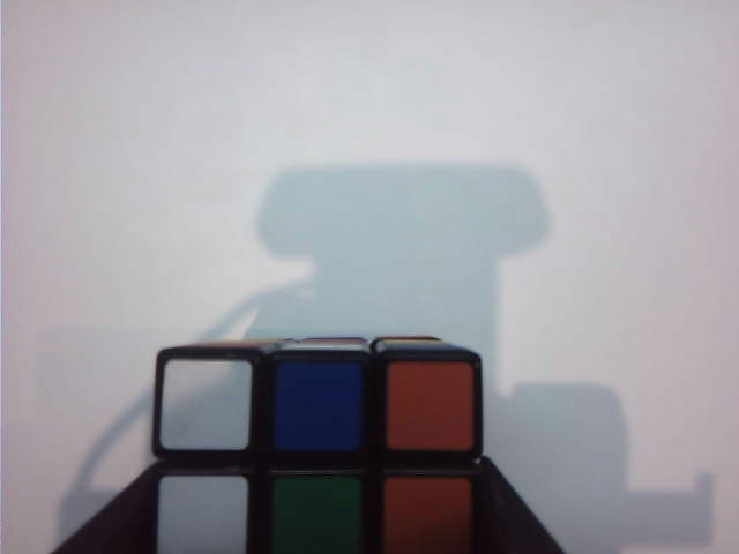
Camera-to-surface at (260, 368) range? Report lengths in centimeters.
9 cm, roughly.
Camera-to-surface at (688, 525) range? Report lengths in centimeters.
15 cm, roughly.
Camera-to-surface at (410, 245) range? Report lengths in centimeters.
15 cm, roughly.
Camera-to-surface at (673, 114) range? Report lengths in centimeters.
16 cm, roughly.
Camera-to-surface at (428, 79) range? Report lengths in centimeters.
16 cm, roughly.
